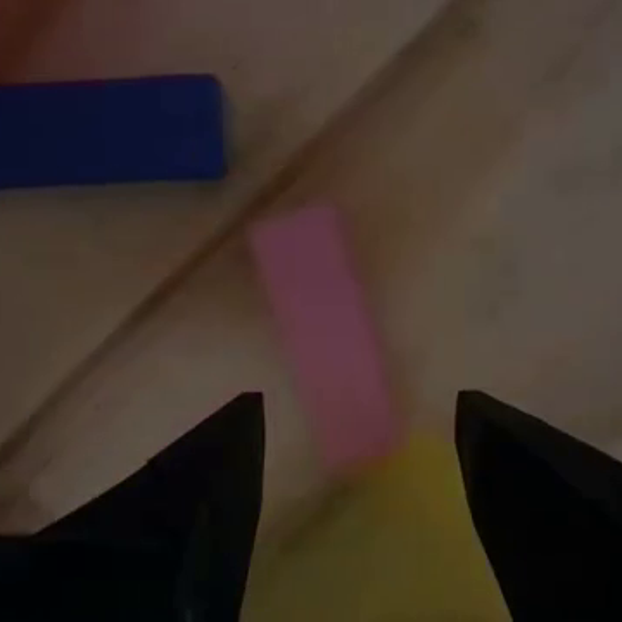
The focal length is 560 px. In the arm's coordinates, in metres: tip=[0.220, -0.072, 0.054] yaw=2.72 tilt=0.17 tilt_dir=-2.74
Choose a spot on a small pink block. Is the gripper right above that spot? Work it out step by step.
Small pink block: pixel (327, 330)
Spot straight below the gripper: (324, 339)
Offset right in the image ≈ 0.001 m
Offset up in the image ≈ 0.003 m
Image right, in the arm's axes = (cos(yaw), sin(yaw)) = (cos(2.72), sin(2.72)) = (-0.912, 0.409)
Image up, in the arm's axes = (-sin(yaw), cos(yaw)) = (-0.409, -0.912)
Move = offset right × image right + offset up × image up = 0.001 × (-0.912, 0.409) + 0.003 × (-0.409, -0.912) = (-0.002, -0.002) m
Target = tip + move = (0.220, -0.072) + (-0.002, -0.002) = (0.218, -0.074) m
Distance to move = √((-0.002)² + (-0.002)²) = 0.003 m
Lined up (within 0.02 m)? 0.003 < 0.02, so yes
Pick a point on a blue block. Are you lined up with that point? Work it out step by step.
Blue block: pixel (111, 130)
Spot straight below the gripper: (324, 339)
Offset right in the image ≈ -0.054 m
Offset up in the image ≈ 0.058 m
Image right, in the arm's axes = (cos(yaw), sin(yaw)) = (cos(2.72), sin(2.72)) = (-0.912, 0.409)
Image up, in the arm's axes = (-sin(yaw), cos(yaw)) = (-0.409, -0.912)
Move = offset right × image right + offset up × image up = -0.054 × (-0.912, 0.409) + 0.058 × (-0.409, -0.912) = (0.026, -0.075) m
Target = tip + move = (0.220, -0.072) + (0.026, -0.075) = (0.246, -0.147) m
Distance to move = √(0.026² + (-0.075)²) = 0.079 m
Lined up (within 0.02 m)? 0.079 ≥ 0.02, so no
